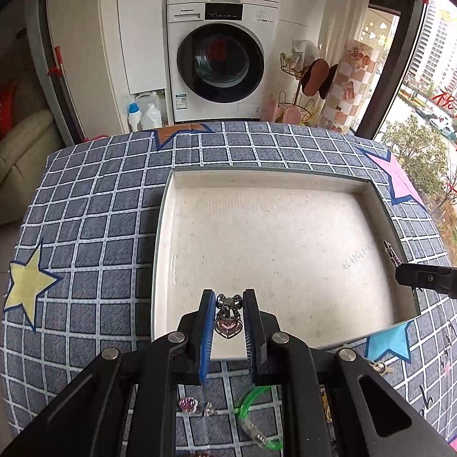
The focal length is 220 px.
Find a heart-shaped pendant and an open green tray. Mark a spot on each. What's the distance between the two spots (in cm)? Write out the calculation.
Heart-shaped pendant: at (228, 318), depth ≈ 11.8 cm
Open green tray: at (160, 225), depth ≈ 21.6 cm
Offset in the image plane ≈ 9.2 cm
Depth offset = 21.6 − 11.8 = 9.8 cm
Total distance = √(offset in the image plane² + depth offset²) = √(9.2² + 9.8²) = 13.4 cm
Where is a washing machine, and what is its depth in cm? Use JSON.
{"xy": [220, 59], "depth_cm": 84.8}
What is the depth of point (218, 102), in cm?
108.2
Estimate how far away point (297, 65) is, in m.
0.87
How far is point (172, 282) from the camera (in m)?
0.22
